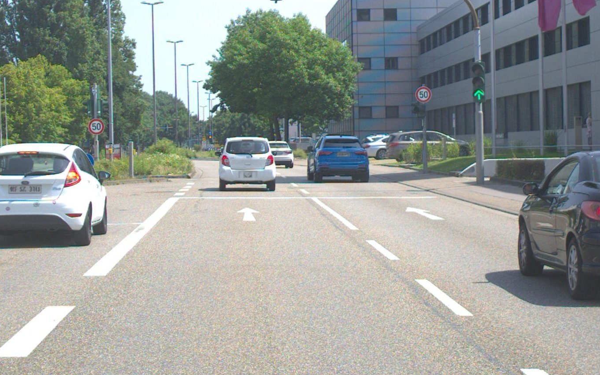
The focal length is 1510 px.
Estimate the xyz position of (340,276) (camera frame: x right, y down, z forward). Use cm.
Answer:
(43, 95, 1622)

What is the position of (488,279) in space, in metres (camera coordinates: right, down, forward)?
(1.99, 0.96, 16.00)

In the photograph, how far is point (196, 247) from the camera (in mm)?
20163

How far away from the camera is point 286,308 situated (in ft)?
43.2

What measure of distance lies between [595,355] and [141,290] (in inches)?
220

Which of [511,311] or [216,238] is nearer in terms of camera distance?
[511,311]

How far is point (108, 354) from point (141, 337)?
0.91 m

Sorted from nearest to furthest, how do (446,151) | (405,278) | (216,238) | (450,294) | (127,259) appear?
(450,294) < (405,278) < (127,259) < (216,238) < (446,151)

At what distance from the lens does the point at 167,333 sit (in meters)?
11.8

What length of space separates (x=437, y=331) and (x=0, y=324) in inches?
140

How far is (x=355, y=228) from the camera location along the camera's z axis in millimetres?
24654

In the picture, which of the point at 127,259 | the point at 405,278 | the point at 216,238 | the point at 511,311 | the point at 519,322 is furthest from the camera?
the point at 216,238

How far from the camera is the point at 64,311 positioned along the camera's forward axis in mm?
13074

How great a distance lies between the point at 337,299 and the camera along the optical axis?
46.0 ft

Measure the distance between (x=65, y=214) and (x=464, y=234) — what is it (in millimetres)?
6212

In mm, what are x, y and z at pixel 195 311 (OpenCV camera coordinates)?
(-905, 1069, 13050)

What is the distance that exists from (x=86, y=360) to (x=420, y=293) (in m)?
4.96

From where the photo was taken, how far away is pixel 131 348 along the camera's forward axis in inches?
426

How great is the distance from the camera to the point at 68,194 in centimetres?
2087

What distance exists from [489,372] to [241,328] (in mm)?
2644

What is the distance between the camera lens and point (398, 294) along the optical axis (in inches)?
567

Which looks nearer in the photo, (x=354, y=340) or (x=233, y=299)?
(x=354, y=340)
